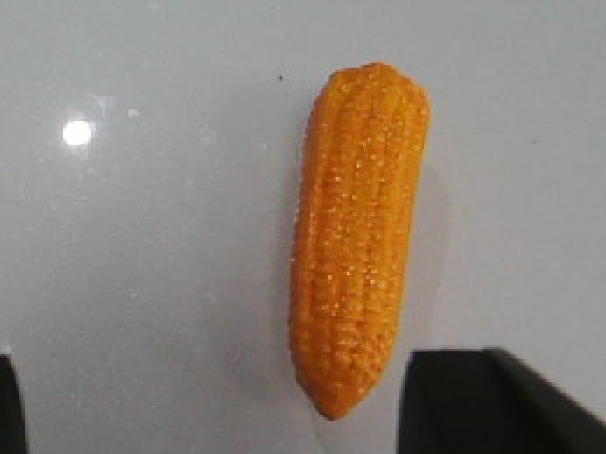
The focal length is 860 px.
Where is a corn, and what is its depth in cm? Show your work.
Position in the image: (368, 121)
Endpoints: (324, 415), (377, 63)
Apparent size = √((377 - 324)² + (415 - 63)²) = 356 px
Physical size ≈ 13.4 cm
Distance = focal length × physical size / apparent size = 860 × 13.4 / 356 = 32.4 cm
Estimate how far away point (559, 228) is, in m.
0.34
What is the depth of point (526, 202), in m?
0.35
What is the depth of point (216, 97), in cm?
38.1
